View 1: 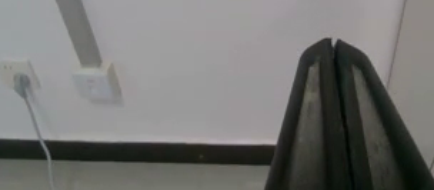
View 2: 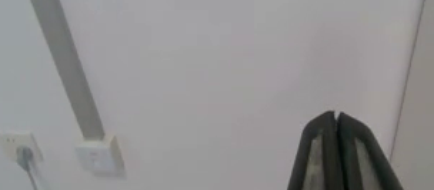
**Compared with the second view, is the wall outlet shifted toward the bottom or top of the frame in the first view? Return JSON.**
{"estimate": "top"}

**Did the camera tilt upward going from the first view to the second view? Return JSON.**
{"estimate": "yes"}

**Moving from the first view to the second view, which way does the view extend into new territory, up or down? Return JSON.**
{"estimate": "up"}

